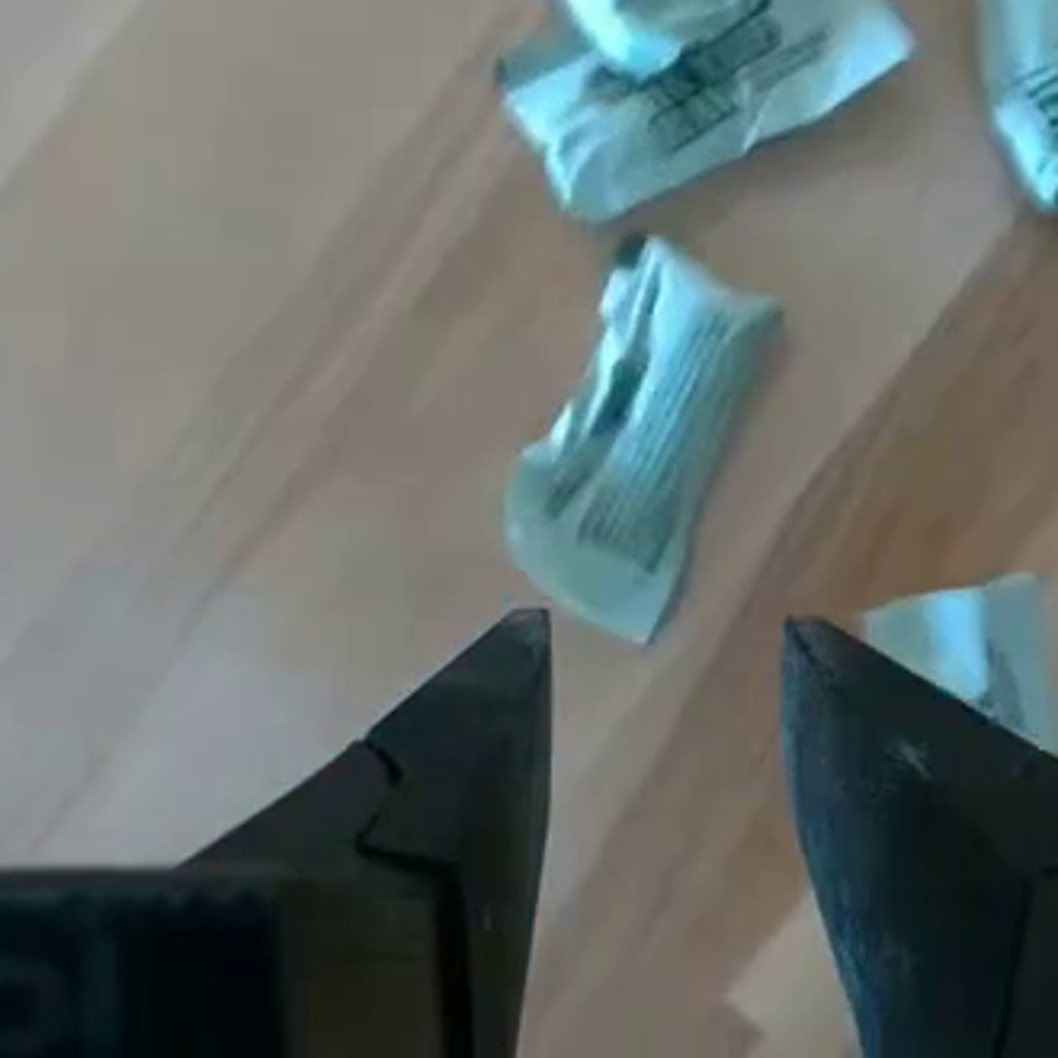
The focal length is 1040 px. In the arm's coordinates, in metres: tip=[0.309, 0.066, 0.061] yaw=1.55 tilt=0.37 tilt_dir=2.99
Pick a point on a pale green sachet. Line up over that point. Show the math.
Pale green sachet: pixel (610, 482)
Going straight down, the gripper lands at: (628, 613)
Offset right in the image ≈ -0.003 m
Offset up in the image ≈ 0.022 m
Image right, in the arm's axes = (cos(yaw), sin(yaw)) = (cos(1.55), sin(1.55)) = (0.021, 1.000)
Image up, in the arm's axes = (-sin(yaw), cos(yaw)) = (-1.000, 0.021)
Move = offset right * image right + offset up * image up = -0.003 * (0.021, 1.000) + 0.022 * (-1.000, 0.021) = (-0.022, -0.003) m
New position = tip + move = (0.309, 0.066) + (-0.022, -0.003) = (0.287, 0.063) m
Length of the move = sqrt((-0.022)^2 + (-0.003)^2) = 0.022 m
Lined up already (within 0.02 m)? 0.022 >= 0.02, so no
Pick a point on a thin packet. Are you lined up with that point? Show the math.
Thin packet: pixel (629, 133)
Going straight down, the gripper lands at: (628, 613)
Offset right in the image ≈ -0.001 m
Offset up in the image ≈ 0.076 m
Image right, in the arm's axes = (cos(yaw), sin(yaw)) = (cos(1.55), sin(1.55)) = (0.021, 1.000)
Image up, in the arm's axes = (-sin(yaw), cos(yaw)) = (-1.000, 0.021)
Move = offset right * image right + offset up * image up = -0.001 * (0.021, 1.000) + 0.076 * (-1.000, 0.021) = (-0.076, 0.001) m
New position = tip + move = (0.309, 0.066) + (-0.076, 0.001) = (0.233, 0.067) m
Length of the move = sqrt((-0.076)^2 + 0.001^2) = 0.076 m
Lined up (within 0.02 m)? 0.076 >= 0.02, so no
